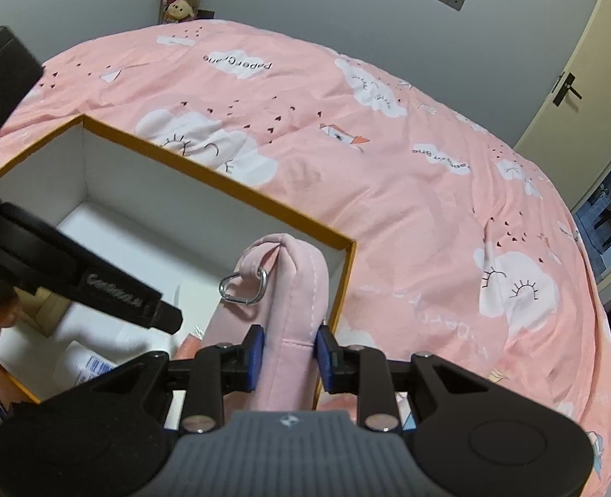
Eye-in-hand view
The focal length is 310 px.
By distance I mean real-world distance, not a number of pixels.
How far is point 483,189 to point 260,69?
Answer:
I'd say 571 mm.
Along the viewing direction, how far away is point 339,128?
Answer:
Looks like 552 mm.
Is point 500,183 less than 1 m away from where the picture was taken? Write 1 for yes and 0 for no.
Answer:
1
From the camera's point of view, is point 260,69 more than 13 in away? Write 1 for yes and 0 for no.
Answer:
1
